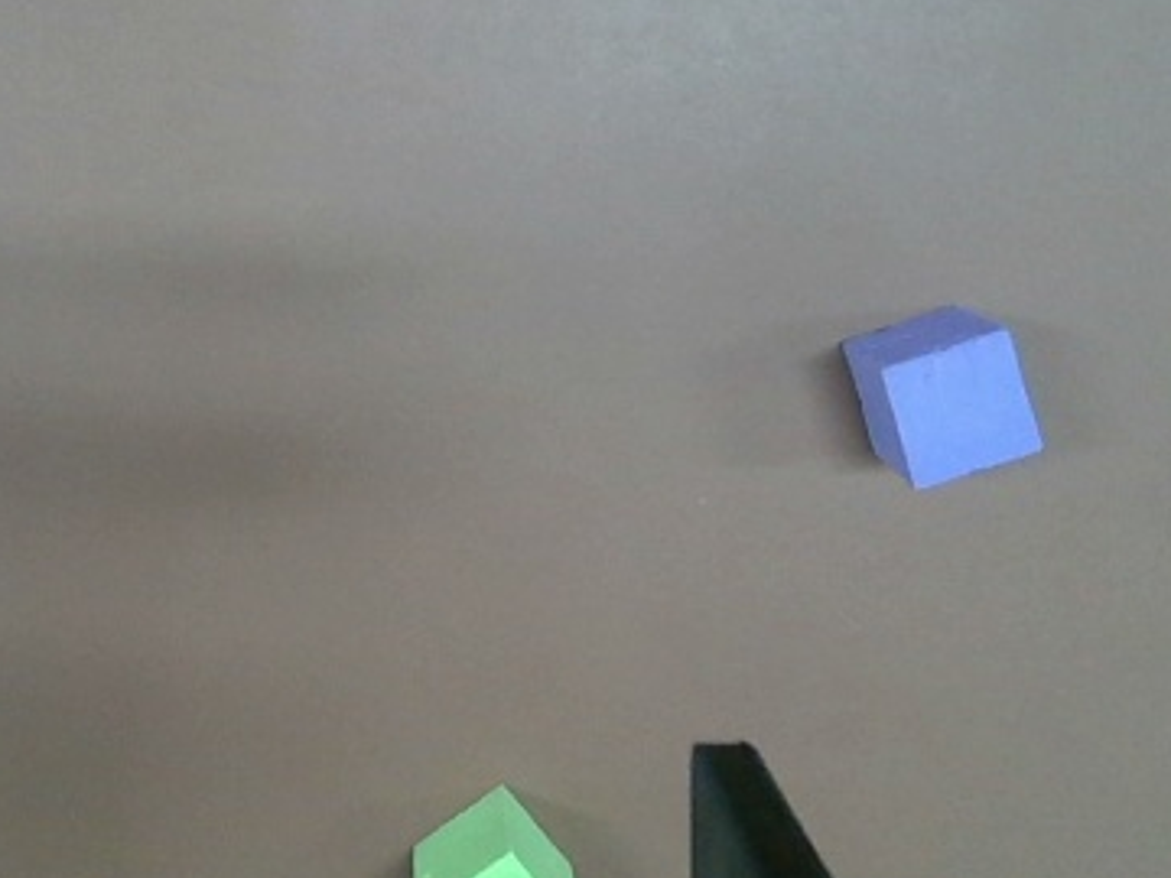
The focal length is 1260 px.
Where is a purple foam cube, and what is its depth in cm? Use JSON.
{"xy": [938, 378], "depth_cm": 55.0}
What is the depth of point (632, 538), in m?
0.630
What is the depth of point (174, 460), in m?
0.634
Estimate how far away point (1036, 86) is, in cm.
58.3
